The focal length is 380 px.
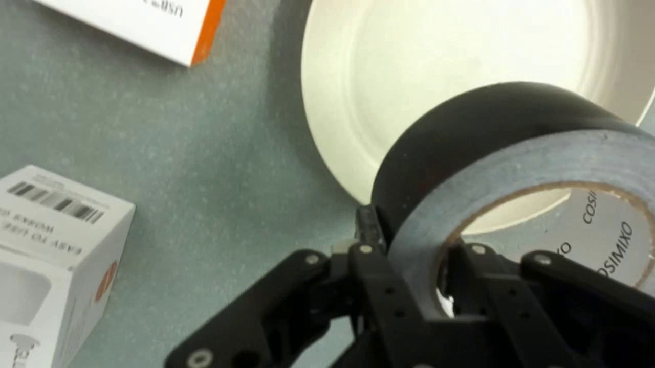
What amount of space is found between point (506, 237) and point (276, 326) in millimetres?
317

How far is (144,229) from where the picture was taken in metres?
0.333

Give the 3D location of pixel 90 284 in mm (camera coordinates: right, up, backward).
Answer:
(-178, -74, -281)

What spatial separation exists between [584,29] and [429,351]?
0.302 metres

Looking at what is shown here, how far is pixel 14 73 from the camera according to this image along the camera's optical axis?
0.906 ft

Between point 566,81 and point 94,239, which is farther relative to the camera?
point 566,81

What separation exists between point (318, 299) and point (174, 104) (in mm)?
231

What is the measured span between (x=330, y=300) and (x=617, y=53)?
0.969 ft

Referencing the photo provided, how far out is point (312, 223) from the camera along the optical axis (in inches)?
13.35

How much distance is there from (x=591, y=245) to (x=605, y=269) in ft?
0.036

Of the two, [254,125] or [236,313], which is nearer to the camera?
[236,313]

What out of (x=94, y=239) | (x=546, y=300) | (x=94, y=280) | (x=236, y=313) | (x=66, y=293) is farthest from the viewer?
(x=94, y=280)

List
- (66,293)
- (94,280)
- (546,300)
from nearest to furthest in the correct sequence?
(546,300) < (66,293) < (94,280)

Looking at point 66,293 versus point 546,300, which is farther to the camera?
point 66,293

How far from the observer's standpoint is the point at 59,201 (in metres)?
0.282

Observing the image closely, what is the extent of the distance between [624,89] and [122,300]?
1.520 feet

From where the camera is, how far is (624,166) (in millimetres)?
114

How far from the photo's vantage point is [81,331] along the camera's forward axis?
0.306 metres

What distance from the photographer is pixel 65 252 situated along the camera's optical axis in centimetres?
24.7

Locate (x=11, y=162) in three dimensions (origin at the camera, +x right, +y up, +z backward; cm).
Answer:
(-25.6, 1.9, -30.3)

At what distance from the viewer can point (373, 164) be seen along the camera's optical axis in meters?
0.306

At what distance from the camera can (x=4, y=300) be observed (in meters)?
0.244

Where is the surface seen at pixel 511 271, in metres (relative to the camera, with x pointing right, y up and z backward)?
(0.059, -0.028, -0.121)
